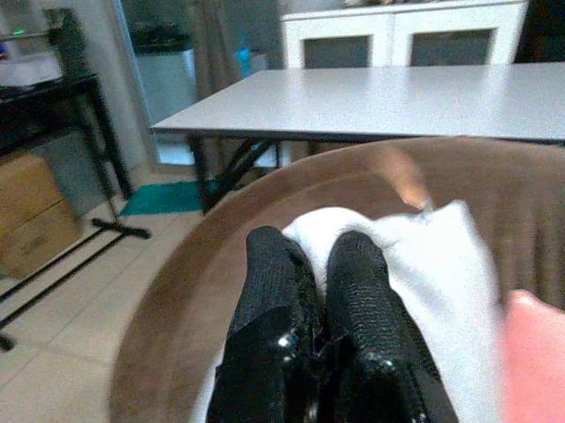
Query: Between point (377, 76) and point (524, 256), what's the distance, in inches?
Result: 29.2 inches
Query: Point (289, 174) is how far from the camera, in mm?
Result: 524 millimeters
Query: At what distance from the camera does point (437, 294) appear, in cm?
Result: 10.2 centimeters
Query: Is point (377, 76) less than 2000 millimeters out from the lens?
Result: Yes
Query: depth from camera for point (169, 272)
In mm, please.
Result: 433 millimeters
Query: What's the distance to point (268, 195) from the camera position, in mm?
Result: 505 millimeters
